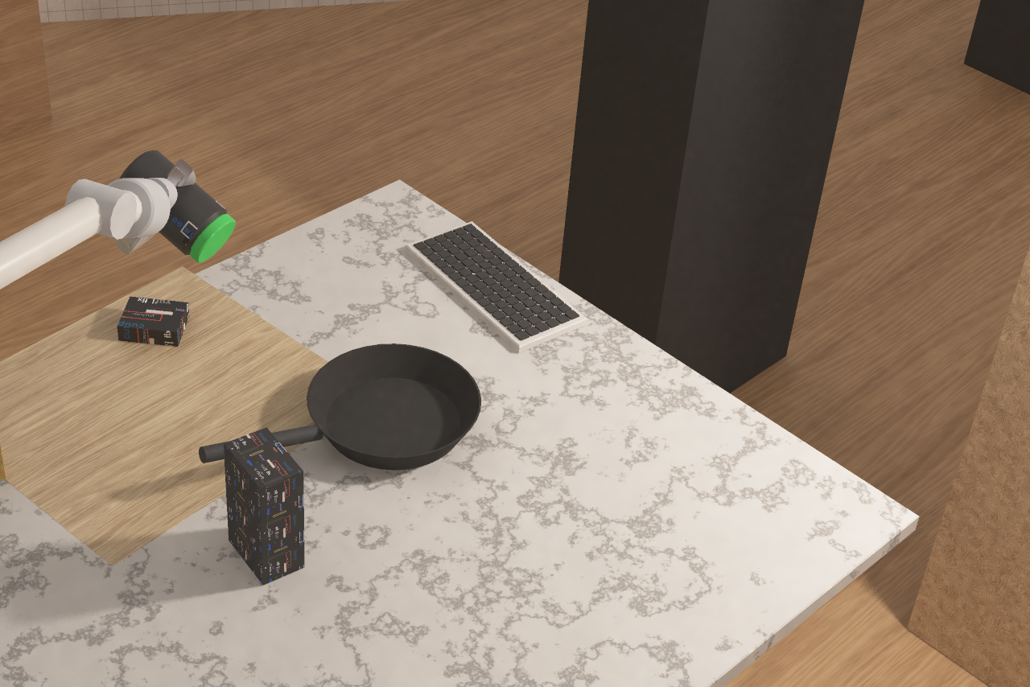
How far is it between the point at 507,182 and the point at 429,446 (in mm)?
2087

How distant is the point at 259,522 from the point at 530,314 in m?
0.656

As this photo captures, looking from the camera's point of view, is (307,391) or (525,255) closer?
(307,391)

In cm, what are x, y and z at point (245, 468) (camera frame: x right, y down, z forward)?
(-32.1, 14.9, 200.0)

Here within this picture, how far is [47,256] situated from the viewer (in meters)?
1.851

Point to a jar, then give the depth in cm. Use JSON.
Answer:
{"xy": [188, 212], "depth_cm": 214.3}

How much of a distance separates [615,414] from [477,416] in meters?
0.214

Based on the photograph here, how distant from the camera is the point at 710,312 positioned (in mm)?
3441

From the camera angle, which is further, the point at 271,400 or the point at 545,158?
the point at 545,158

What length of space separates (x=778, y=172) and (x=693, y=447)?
116.2cm

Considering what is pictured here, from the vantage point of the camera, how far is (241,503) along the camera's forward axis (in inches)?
80.56

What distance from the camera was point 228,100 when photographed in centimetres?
452.0

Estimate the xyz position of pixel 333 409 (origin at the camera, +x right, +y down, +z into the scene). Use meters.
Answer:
(-0.253, 0.092, 2.341)

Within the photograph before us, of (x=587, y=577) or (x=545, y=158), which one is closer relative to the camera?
(x=587, y=577)

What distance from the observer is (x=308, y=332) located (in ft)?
8.124

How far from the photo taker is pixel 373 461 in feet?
7.329

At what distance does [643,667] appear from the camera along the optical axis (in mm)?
2021

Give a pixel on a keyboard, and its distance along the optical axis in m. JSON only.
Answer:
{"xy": [496, 286], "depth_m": 2.568}

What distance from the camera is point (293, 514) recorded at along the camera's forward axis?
2.038m
